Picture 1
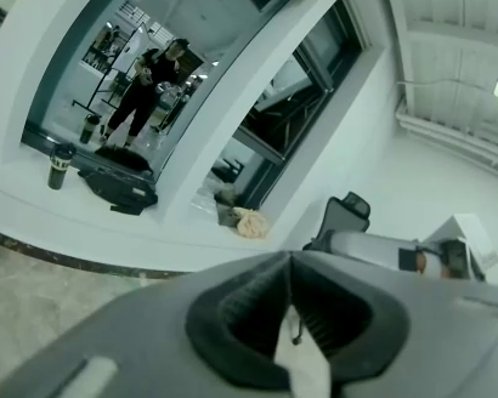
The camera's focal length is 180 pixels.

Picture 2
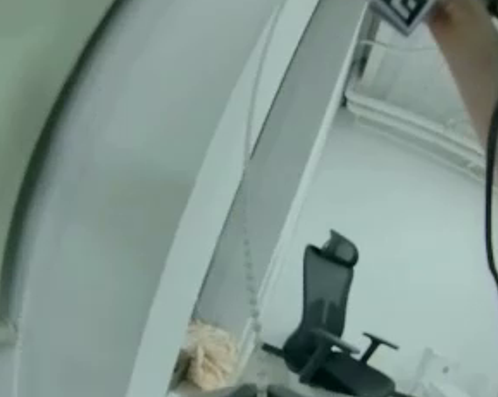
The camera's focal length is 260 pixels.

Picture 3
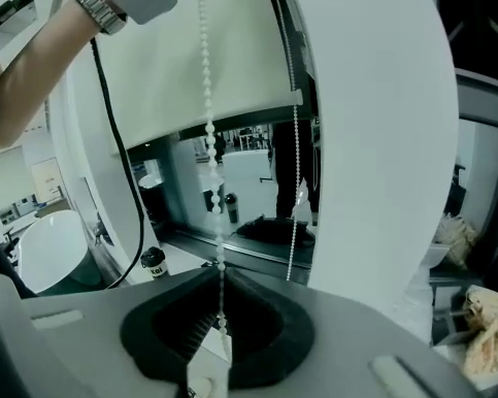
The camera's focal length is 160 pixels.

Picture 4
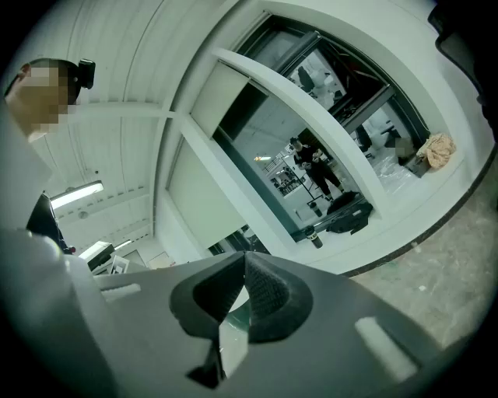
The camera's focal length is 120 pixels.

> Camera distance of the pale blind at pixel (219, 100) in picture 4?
Its depth is about 0.96 meters.
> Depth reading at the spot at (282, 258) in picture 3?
The spot at (282, 258) in picture 3 sits about 0.59 meters away.
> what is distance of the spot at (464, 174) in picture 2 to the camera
2.18 meters from the camera.
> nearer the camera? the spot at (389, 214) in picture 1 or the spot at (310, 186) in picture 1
That would be the spot at (310, 186) in picture 1.
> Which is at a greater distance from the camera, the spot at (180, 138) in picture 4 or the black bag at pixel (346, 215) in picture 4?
The spot at (180, 138) in picture 4, I'd say.
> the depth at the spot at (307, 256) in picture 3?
Maybe 0.58 meters.
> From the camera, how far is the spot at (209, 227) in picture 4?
Somewhere near 1.71 meters.
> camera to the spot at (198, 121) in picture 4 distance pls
1.19 meters.
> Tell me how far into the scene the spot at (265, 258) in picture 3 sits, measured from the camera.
I'd say 0.60 meters.
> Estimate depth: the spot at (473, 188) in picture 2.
2.14 meters.
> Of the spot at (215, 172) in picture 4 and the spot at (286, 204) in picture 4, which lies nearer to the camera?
The spot at (215, 172) in picture 4 is nearer the lens.
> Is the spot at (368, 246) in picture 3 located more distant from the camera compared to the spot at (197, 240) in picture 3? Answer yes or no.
no
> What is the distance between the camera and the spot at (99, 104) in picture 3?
0.40 meters.
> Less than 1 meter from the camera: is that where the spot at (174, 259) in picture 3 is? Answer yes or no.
yes
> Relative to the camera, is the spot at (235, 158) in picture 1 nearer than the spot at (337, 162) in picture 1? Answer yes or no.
no
